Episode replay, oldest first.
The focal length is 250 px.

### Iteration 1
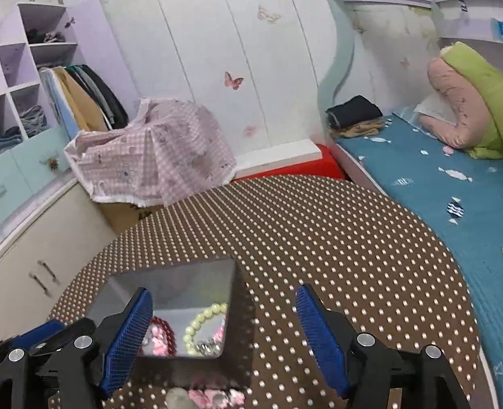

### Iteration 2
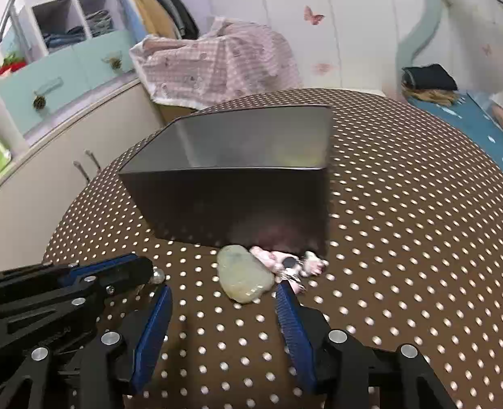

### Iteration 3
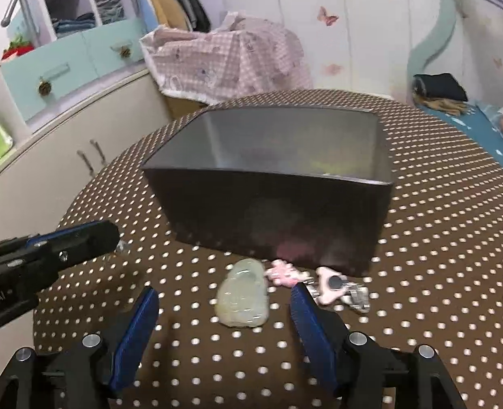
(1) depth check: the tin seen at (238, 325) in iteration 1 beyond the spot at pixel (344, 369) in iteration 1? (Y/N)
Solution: Y.
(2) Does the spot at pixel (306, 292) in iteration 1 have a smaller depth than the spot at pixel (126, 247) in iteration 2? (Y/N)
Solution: Y.
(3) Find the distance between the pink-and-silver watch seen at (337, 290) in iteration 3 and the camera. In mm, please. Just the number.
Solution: 128
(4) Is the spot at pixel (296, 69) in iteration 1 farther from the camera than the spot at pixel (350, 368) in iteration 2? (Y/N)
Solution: Y.
